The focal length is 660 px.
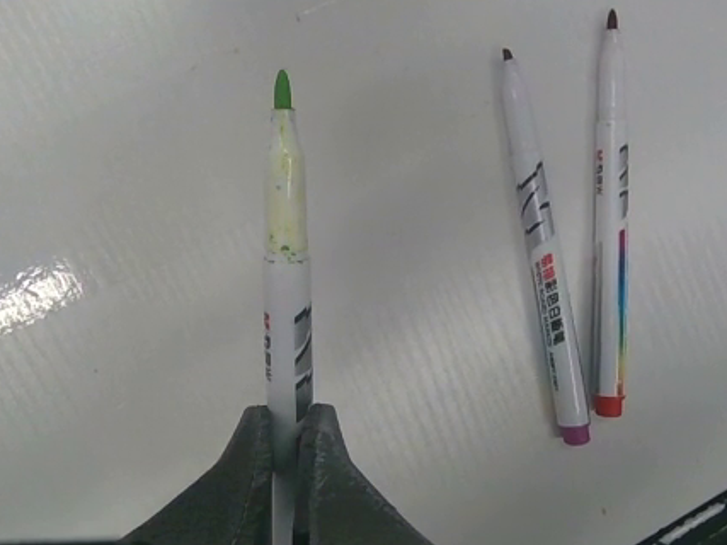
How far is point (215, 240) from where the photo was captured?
0.652ft

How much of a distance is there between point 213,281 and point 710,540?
20.6 cm

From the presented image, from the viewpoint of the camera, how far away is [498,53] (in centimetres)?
21.9

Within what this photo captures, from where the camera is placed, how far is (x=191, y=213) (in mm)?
197

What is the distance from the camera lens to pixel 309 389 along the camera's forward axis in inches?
5.35

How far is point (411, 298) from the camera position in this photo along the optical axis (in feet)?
0.704

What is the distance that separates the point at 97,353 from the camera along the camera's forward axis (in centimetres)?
19.1

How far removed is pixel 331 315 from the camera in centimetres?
20.8

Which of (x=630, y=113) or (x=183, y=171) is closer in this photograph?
(x=183, y=171)

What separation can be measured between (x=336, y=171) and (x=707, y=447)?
17.0 centimetres

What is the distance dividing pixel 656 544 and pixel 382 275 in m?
0.145

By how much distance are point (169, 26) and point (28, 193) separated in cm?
6.3

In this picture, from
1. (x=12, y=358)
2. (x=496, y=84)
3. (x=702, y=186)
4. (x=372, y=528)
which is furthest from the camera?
(x=702, y=186)

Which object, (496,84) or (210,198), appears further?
(496,84)

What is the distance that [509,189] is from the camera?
0.221 m

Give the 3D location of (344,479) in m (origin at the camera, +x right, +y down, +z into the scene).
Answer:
(-0.003, 0.031, 0.099)

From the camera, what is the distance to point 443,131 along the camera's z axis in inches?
8.46

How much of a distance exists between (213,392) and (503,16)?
15.1 centimetres

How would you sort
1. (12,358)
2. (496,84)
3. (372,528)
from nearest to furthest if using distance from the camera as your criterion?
(372,528) < (12,358) < (496,84)

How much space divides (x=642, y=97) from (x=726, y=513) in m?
0.156

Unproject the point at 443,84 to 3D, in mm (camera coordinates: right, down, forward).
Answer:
(25, -59, 214)

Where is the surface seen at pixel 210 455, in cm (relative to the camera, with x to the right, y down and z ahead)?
(-4.8, 5.7, 20.1)

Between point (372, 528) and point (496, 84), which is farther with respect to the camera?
point (496, 84)
